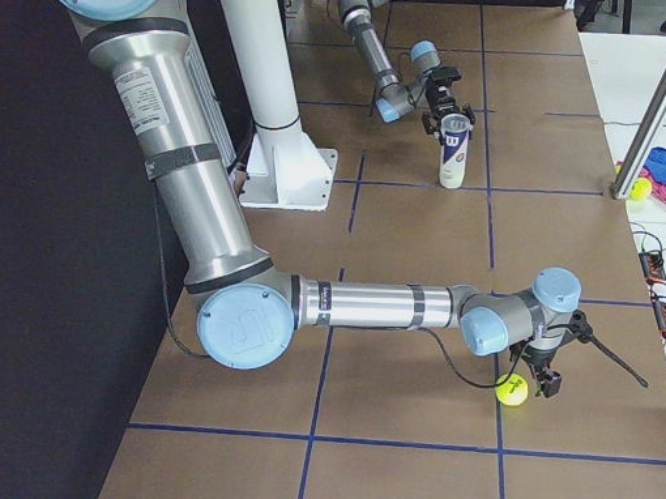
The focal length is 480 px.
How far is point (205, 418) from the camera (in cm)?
105.0
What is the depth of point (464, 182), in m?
1.467
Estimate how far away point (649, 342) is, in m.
1.155
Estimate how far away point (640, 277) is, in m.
1.277
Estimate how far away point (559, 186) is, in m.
1.478
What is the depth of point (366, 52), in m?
1.514
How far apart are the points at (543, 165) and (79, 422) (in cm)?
142.3
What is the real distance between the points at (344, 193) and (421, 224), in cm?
26.1
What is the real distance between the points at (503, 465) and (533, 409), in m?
0.145
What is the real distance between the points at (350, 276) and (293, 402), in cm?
36.8
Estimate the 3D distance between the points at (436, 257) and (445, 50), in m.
1.105
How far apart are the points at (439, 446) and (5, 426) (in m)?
0.776
